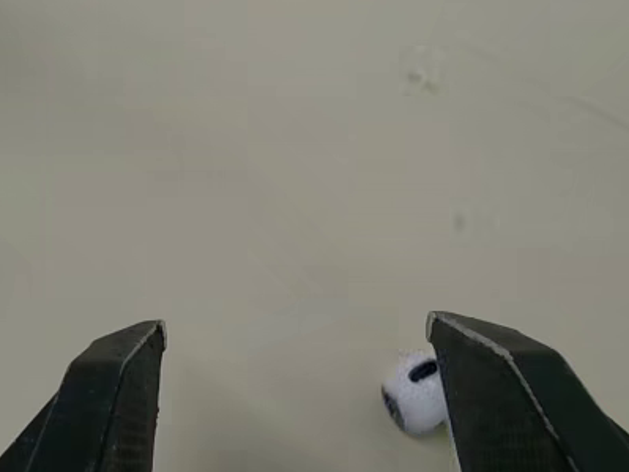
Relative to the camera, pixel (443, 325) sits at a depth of 10 centimeters.
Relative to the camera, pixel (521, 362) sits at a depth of 8 centimeters.
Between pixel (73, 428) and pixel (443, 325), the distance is 6 centimeters.
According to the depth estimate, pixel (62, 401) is 7 centimeters from the camera.
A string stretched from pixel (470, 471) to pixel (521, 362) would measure 2 centimeters.
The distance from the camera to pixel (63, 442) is 6 centimeters.
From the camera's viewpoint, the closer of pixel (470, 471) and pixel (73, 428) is pixel (73, 428).
